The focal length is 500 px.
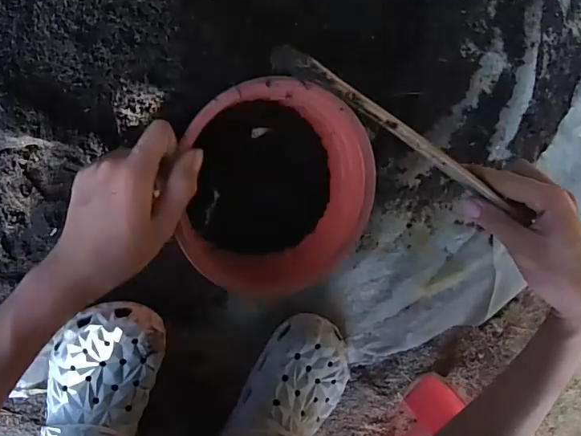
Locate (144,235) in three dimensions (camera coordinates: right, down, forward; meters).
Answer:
(-0.101, 0.012, 0.334)

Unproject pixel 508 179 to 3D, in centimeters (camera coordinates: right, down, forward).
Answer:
(17.6, -3.0, 37.0)

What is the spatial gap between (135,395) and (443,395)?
38.8cm

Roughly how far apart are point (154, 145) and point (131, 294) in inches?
9.55

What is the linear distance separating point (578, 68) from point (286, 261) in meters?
0.53

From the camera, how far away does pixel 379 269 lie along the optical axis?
0.59m

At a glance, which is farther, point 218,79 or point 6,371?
point 218,79

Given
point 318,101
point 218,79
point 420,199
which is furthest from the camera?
point 420,199

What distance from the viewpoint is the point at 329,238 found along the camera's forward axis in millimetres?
442

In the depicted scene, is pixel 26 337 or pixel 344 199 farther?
pixel 344 199

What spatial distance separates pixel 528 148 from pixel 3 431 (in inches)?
30.60

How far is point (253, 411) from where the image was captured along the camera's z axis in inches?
20.55

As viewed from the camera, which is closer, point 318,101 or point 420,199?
point 318,101

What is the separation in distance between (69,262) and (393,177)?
38.7cm

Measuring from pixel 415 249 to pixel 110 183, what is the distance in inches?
15.74

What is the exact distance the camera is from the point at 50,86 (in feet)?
1.25

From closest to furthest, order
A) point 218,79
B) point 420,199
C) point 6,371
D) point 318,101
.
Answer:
point 6,371
point 318,101
point 218,79
point 420,199

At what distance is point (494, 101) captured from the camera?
0.59 meters

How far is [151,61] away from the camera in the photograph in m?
0.40

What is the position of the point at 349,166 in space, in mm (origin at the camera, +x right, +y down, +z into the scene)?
(52, -45, 434)

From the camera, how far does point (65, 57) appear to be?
0.37 metres

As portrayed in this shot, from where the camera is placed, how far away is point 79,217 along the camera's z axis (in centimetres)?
32.9

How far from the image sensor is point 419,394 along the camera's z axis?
0.61 meters
